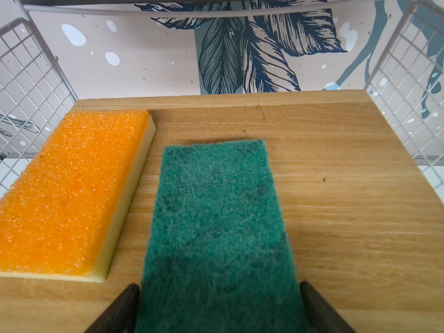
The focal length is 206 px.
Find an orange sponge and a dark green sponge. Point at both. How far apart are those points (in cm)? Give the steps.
Orange sponge: at (60, 202), depth: about 11.8 cm
Dark green sponge: at (218, 215), depth: about 10.7 cm
Offset across the image: about 9.1 cm
Depth offset = 11.8 - 10.7 = 1.1 cm
Distance = sqrt(offset across the image^2 + depth offset^2) = sqrt(9.1^2 + 1.1^2) = 9.2 cm
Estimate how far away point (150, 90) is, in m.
0.409
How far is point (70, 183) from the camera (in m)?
0.125
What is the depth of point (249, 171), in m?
0.123
